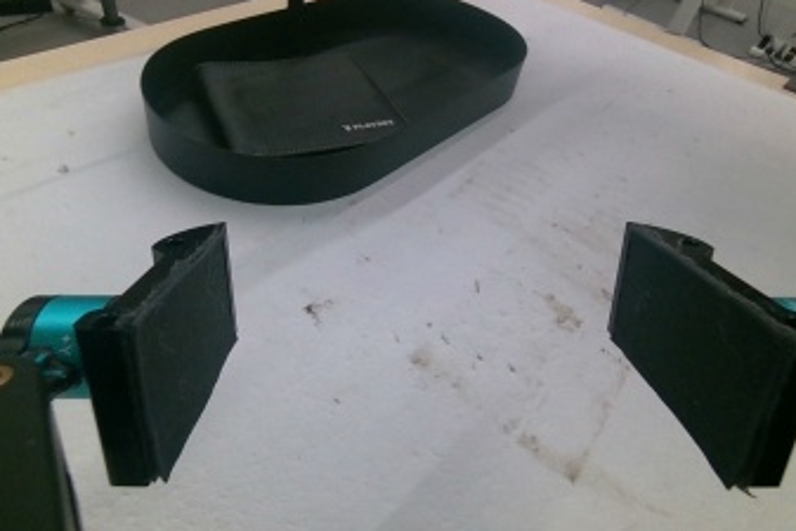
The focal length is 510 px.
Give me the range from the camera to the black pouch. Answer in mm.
319mm.
